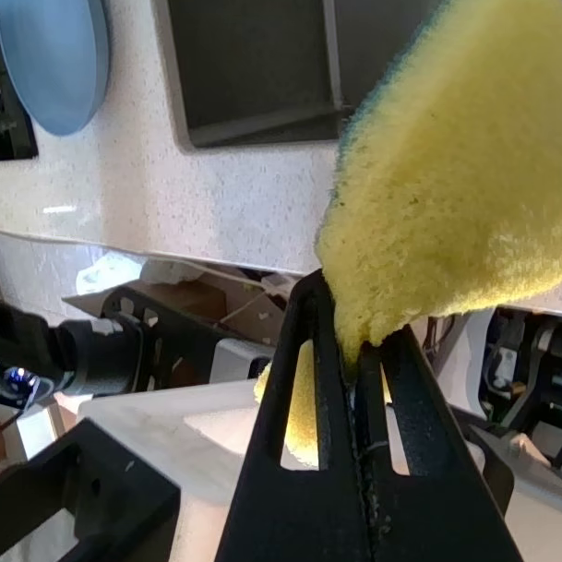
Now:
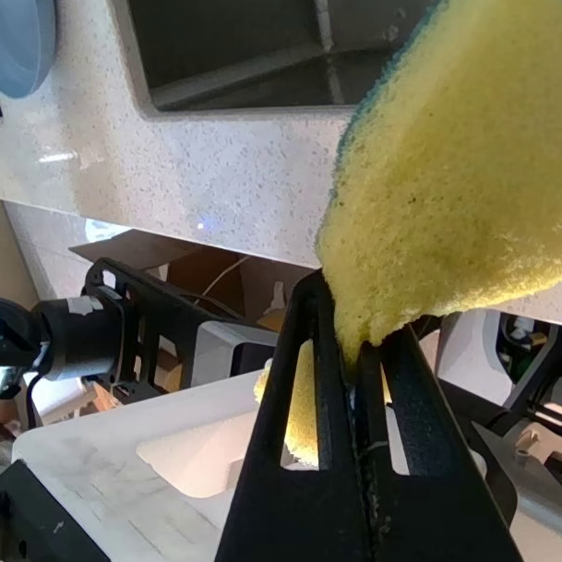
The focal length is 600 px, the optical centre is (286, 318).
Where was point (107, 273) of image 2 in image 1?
[126, 300]
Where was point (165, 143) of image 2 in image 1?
[202, 174]
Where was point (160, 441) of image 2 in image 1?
[202, 416]
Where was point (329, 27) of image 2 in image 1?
[340, 90]
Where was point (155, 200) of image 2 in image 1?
[186, 226]
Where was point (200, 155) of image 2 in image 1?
[235, 183]
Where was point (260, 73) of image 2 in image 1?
[281, 123]
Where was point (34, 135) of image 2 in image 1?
[70, 171]
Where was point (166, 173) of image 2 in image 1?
[200, 200]
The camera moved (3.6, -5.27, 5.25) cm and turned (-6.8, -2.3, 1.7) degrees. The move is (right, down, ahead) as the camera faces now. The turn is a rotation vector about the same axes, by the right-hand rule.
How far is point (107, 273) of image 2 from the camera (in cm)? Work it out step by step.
Match in image 1: (126, 300)
Lens distortion: small
Without the rotation = (126, 300) rotated by (6.8, 2.3, -1.7) degrees = (149, 233)
Shift in x = 149 - 107 = 42 px
Pixels from centre = 149 - 286 = -137 px
Depth = (focal length × move right - pixels from centre × move ahead) / shift = (600 × 3.6 - (-137) × 5.25) / 42 = (2160 - (-719.25)) / 42 = 2879.25 / 42 = 68.6 cm
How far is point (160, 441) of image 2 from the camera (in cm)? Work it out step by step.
Match in image 1: (202, 416)
Lens distortion: small
Without the rotation = (202, 416) rotated by (6.8, 2.3, -1.7) degrees = (229, 346)
Shift in y = 346 - 441 = -95 px
Pixels from centre = 346 - 318 = 28 px
Depth = (focal length × move down - pixels from centre × move ahead) / shift = (600 × (-5.27) - 28 × 5.25) / (-95) = (-3162 - 147) / (-95) = -3309 / (-95) = 34.8 cm
